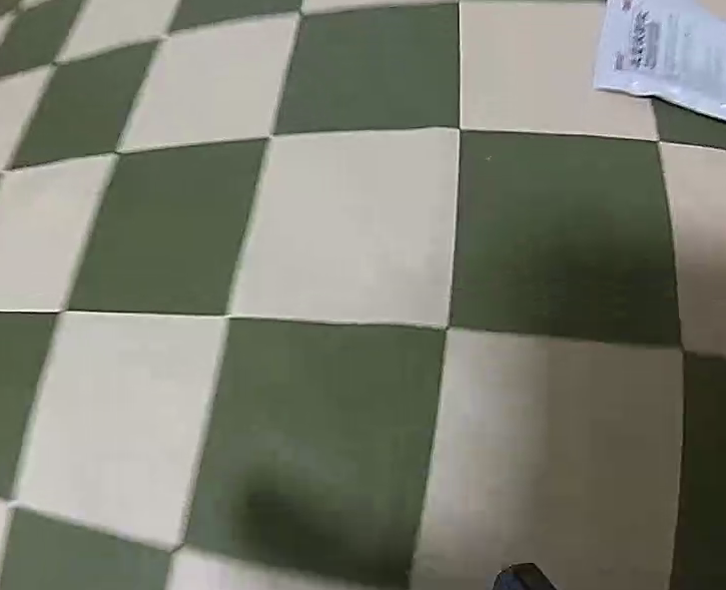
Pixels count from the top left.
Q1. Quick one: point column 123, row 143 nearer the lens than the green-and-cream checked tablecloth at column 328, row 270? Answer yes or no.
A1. No.

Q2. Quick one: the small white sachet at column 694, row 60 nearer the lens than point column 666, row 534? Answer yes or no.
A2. No.

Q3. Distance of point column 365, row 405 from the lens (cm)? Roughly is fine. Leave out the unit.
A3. 18

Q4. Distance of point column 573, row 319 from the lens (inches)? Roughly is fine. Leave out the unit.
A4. 7

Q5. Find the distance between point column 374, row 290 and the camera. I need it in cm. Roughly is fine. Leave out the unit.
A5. 20

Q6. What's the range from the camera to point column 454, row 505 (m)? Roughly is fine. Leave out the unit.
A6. 0.16

